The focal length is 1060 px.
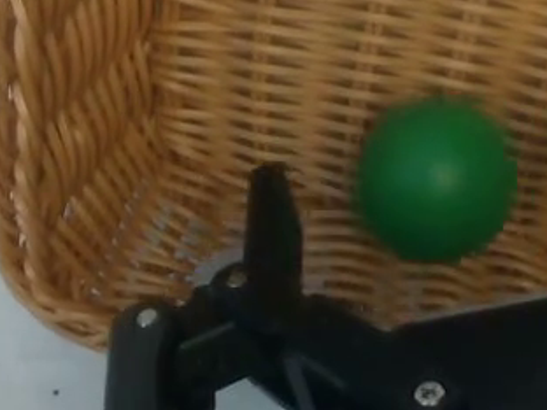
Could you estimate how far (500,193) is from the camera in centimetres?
28.5

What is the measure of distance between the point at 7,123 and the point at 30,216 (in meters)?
0.025

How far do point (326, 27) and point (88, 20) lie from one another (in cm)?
6.4

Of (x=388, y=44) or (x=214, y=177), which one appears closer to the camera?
(x=388, y=44)

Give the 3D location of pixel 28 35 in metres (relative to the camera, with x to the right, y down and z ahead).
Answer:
(-0.055, -0.038, 0.252)

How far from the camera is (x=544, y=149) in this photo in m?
0.304

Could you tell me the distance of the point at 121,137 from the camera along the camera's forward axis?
30.2 centimetres

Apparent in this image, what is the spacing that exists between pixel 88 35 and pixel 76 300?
0.070m

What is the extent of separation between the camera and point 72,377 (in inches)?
14.65

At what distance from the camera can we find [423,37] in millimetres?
294

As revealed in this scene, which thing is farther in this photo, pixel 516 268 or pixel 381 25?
pixel 516 268

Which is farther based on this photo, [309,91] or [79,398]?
[79,398]

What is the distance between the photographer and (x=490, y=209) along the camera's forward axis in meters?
0.284

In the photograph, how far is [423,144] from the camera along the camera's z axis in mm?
280

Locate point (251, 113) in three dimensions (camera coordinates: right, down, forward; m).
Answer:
(-0.006, -0.026, 0.308)

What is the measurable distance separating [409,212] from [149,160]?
3.13 inches

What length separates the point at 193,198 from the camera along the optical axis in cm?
31.6
